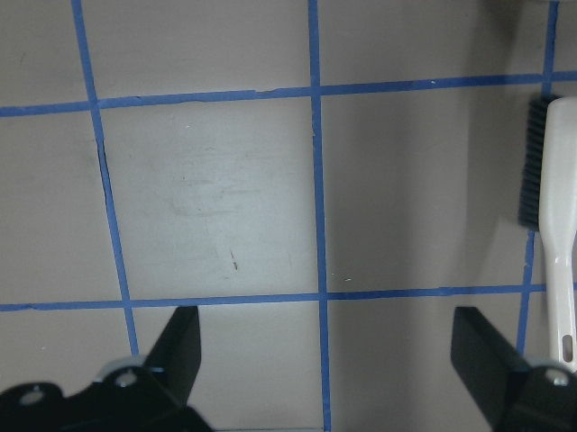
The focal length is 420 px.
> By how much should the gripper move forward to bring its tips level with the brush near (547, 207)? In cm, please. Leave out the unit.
26.3
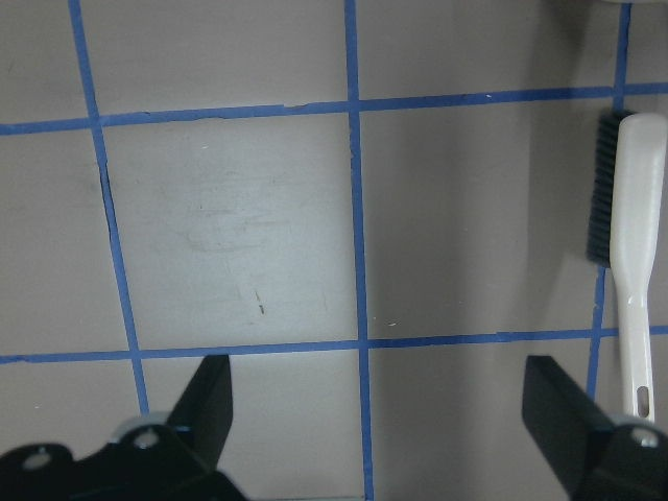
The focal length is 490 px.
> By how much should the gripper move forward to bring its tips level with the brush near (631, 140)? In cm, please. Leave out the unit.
26.0
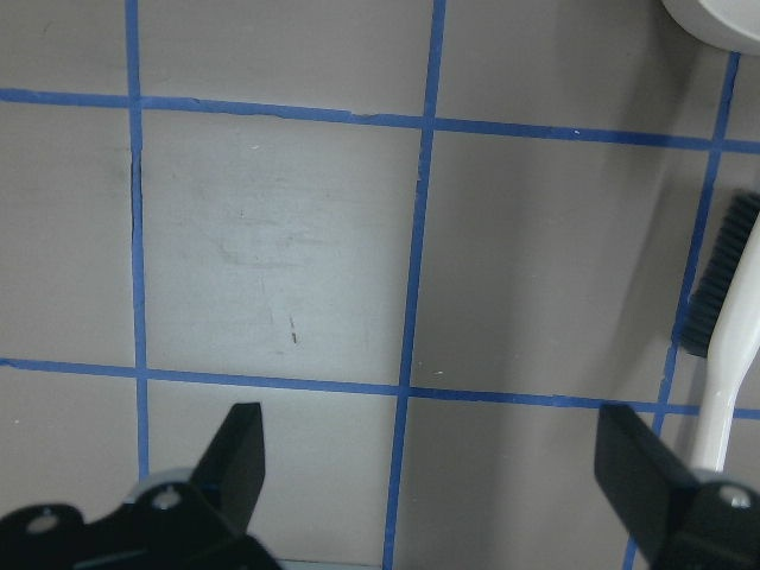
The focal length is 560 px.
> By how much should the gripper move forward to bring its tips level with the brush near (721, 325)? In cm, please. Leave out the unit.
27.6
